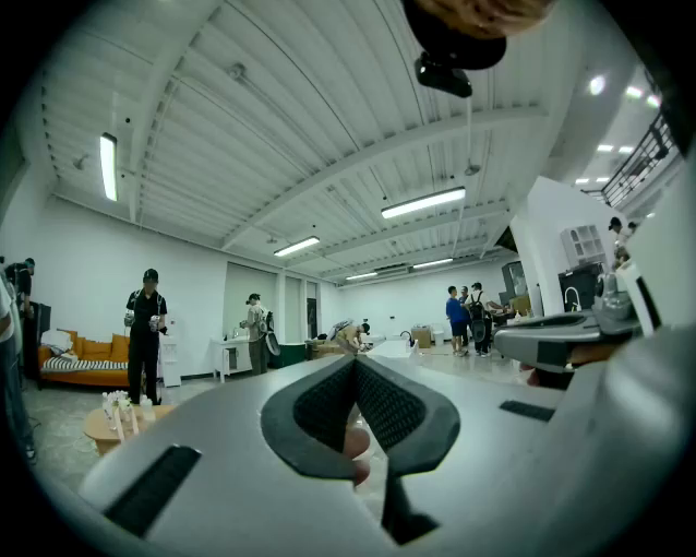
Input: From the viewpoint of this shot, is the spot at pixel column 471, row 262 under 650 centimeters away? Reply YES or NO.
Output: YES.
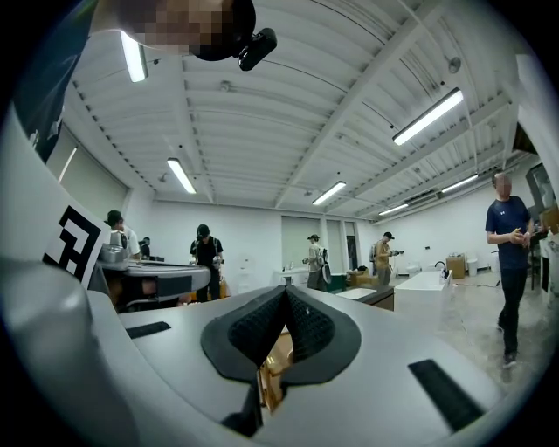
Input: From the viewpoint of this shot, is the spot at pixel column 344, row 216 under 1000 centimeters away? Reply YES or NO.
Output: YES.
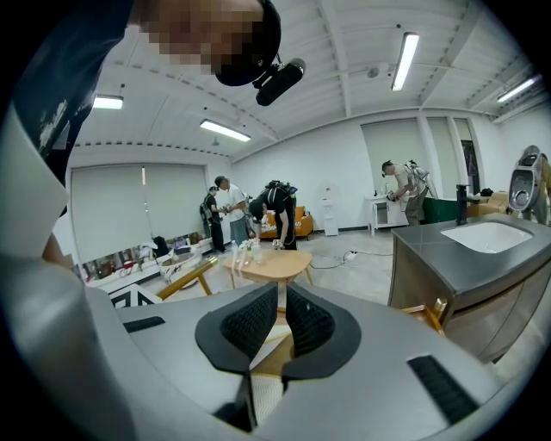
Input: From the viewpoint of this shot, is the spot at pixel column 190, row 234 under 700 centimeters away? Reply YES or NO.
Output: YES.
